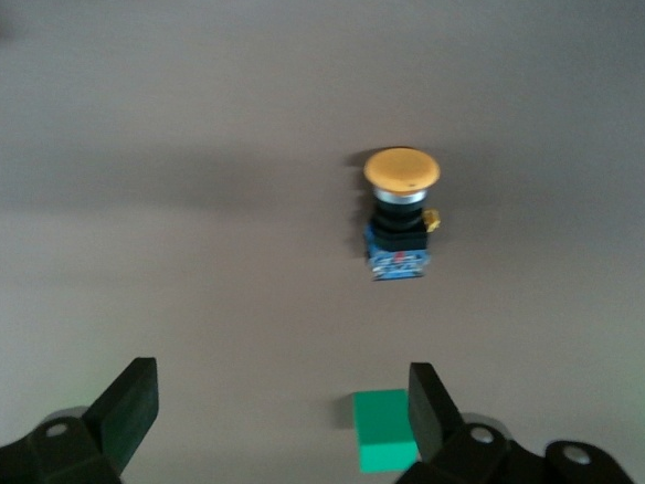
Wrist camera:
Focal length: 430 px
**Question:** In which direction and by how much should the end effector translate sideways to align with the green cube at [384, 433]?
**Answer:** Right 74 mm.

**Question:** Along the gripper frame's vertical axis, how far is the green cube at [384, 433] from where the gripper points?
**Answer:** Down 135 mm.

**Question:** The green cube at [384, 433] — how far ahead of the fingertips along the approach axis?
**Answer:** 190 mm.

